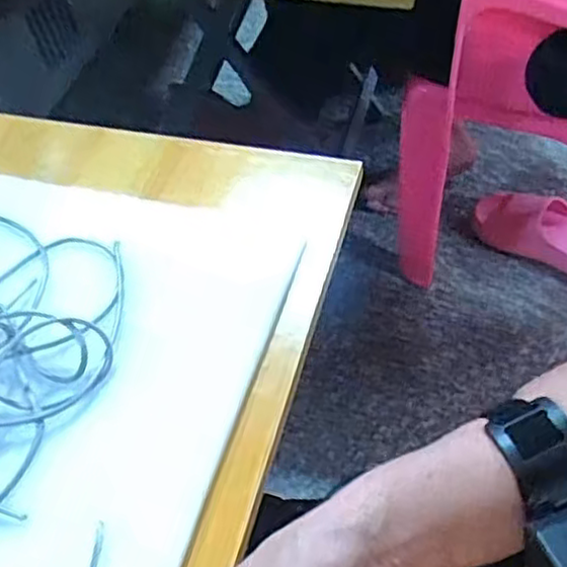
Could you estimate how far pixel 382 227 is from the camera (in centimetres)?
109.4

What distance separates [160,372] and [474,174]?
77.9 cm

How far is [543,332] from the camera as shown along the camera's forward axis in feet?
3.15

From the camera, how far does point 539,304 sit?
0.98 m

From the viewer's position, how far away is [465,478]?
322mm

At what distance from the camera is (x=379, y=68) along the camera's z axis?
1127 mm

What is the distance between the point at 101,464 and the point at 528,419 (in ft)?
0.80

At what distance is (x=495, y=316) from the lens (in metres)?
0.99

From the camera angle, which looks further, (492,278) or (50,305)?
(492,278)

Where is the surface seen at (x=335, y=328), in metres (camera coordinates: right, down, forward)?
(0.078, 0.066, 1.031)

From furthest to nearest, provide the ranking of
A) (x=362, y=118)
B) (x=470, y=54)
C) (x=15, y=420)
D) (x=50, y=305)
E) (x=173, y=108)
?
(x=173, y=108) > (x=362, y=118) > (x=470, y=54) > (x=50, y=305) > (x=15, y=420)

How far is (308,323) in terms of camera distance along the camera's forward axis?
485 millimetres

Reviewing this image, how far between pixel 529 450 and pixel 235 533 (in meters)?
0.17

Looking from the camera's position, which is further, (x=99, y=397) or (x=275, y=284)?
(x=275, y=284)

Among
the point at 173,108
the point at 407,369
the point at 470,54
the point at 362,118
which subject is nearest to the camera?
the point at 470,54

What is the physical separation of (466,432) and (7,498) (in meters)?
0.25

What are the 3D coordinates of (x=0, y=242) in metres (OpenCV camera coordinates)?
(-0.194, -0.028, 0.523)

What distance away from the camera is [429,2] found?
0.92 m

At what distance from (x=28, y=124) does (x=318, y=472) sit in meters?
0.54

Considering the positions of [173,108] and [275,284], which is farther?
[173,108]

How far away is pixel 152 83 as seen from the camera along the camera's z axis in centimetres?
132.1

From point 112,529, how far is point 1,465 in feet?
0.24

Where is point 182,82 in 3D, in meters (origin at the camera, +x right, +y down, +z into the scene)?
(-0.174, -0.358, 1.308)
